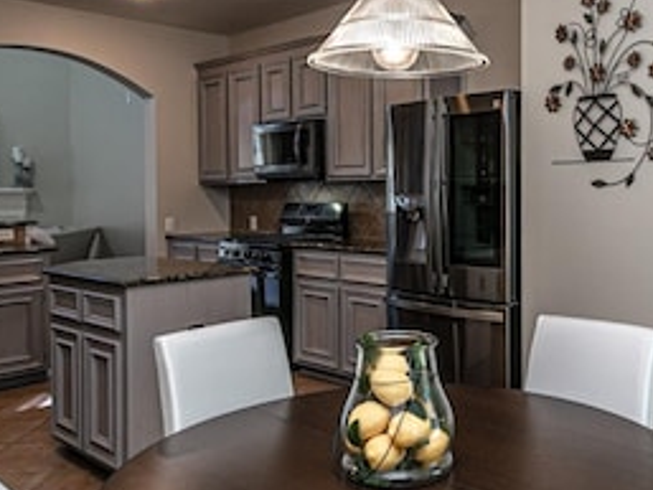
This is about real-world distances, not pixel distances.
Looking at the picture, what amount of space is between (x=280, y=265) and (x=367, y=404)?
12.6ft

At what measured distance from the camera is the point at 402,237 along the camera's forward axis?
4.00m

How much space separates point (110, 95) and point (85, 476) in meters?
6.18

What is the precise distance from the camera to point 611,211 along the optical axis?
9.66 ft

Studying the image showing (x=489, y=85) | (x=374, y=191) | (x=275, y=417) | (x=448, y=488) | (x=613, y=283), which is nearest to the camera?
(x=448, y=488)

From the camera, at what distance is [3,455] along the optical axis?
386cm

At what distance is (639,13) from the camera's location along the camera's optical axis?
279 cm

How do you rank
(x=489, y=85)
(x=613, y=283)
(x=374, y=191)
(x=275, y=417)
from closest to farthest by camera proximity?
(x=275, y=417)
(x=613, y=283)
(x=489, y=85)
(x=374, y=191)

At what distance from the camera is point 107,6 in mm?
5632

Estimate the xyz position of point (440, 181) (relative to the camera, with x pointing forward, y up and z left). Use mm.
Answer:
(3684, 327, -594)

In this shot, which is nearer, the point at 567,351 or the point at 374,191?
the point at 567,351

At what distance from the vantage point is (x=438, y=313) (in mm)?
3703

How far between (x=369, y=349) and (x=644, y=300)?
1901 millimetres

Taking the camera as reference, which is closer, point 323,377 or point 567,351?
point 567,351

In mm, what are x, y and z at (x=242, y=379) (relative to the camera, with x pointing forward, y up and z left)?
(2174, -375, 222)

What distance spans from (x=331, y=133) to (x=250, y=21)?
1.54m

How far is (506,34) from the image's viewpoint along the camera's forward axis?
429 centimetres

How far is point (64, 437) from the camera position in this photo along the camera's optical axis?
3703 mm

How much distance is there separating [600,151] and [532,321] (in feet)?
2.81

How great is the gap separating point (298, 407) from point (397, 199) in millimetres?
2277

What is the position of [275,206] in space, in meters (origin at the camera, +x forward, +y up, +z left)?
(6.30, 0.33, 0.39)

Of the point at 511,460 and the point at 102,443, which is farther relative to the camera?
the point at 102,443

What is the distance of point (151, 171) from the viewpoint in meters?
6.23
